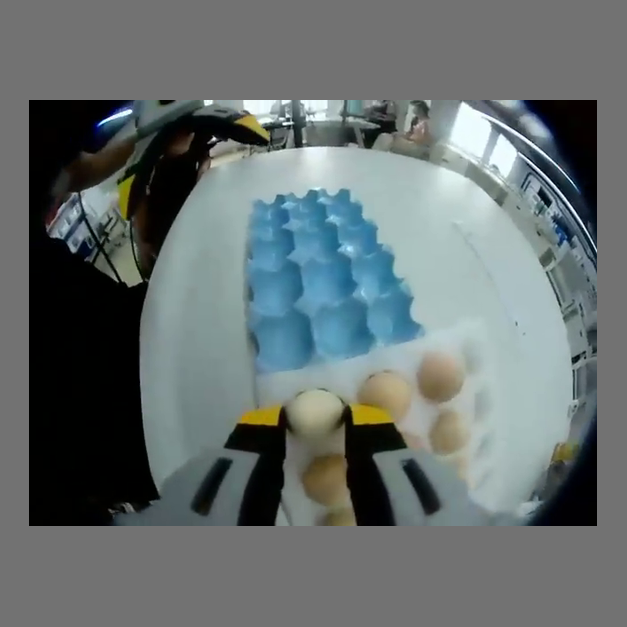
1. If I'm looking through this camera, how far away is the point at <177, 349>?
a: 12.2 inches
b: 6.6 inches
b
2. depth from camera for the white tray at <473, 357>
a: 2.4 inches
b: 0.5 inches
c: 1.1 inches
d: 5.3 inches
d
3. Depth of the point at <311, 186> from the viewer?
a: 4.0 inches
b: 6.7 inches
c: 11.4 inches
c
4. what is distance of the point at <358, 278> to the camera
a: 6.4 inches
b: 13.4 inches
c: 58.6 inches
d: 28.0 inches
a
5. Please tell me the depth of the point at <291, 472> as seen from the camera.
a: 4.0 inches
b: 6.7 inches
a
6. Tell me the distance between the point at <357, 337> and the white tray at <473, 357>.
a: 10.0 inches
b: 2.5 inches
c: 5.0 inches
c
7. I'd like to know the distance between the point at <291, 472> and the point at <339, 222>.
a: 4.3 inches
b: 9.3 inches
b
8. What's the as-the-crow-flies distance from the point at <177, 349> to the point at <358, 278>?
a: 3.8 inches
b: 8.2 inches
b
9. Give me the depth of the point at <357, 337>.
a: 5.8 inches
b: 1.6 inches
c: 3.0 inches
a
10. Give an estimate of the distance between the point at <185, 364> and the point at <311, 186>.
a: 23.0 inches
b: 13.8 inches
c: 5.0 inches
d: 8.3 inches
b
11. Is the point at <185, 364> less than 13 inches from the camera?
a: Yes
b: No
a
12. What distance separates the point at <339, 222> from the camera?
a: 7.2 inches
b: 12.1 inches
a
